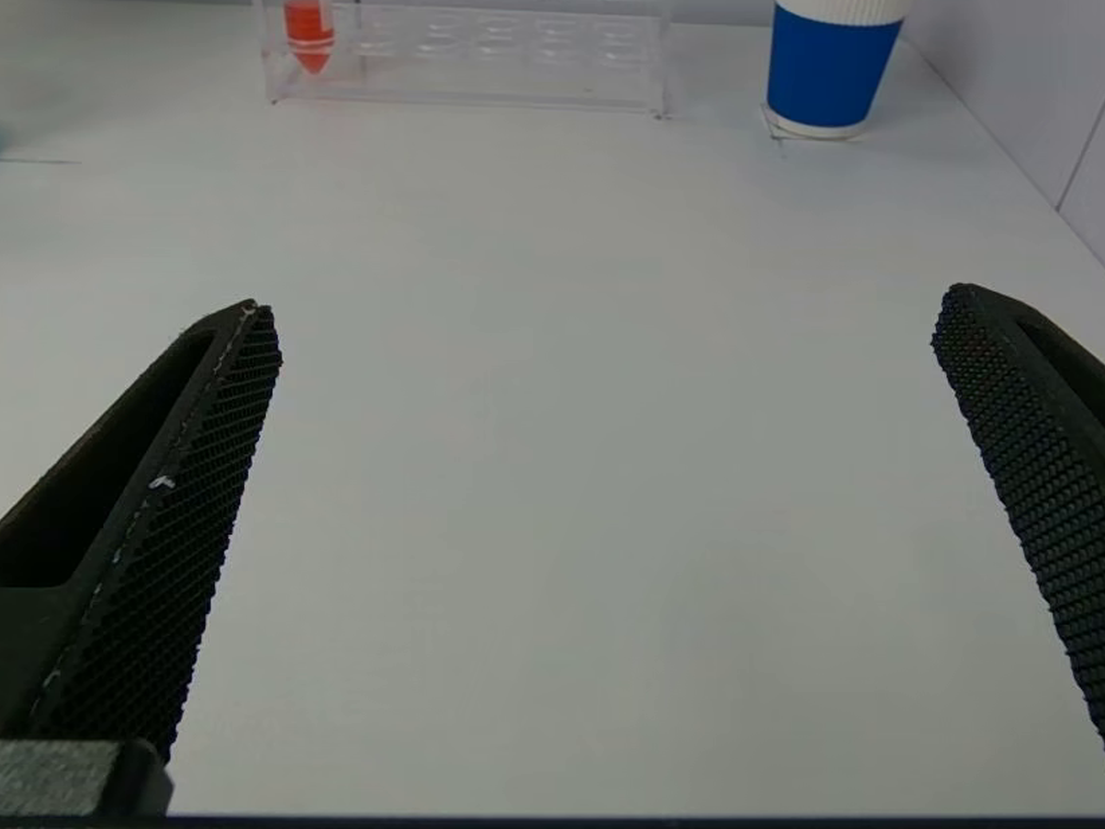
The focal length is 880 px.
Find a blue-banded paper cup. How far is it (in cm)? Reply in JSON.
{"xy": [839, 14], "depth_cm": 45.2}
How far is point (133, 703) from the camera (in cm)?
7.9
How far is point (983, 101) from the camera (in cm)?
52.9
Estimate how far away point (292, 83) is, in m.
0.525
